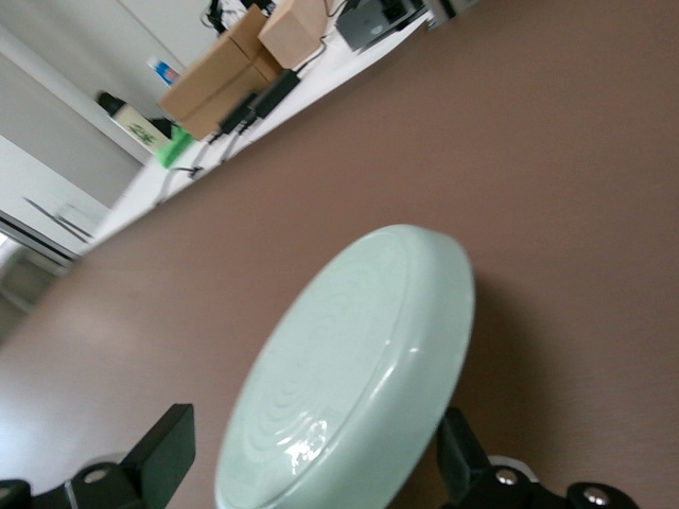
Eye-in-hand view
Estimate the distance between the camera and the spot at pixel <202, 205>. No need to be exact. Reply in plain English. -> It's roughly 65 cm from the lens.
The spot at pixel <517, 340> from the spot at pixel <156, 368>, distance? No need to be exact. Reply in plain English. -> About 36 cm, straight-line.
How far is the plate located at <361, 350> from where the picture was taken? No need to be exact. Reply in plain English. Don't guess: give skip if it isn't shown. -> I'd say 16 cm.
